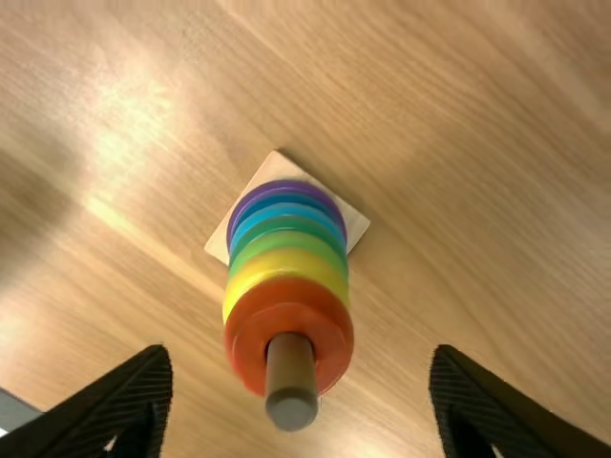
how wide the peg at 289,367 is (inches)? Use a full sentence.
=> The width across the peg at 289,367 works out to 0.5 inches.
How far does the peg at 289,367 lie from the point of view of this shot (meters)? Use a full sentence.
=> The camera sees the peg at 289,367 at a depth of 0.103 meters.
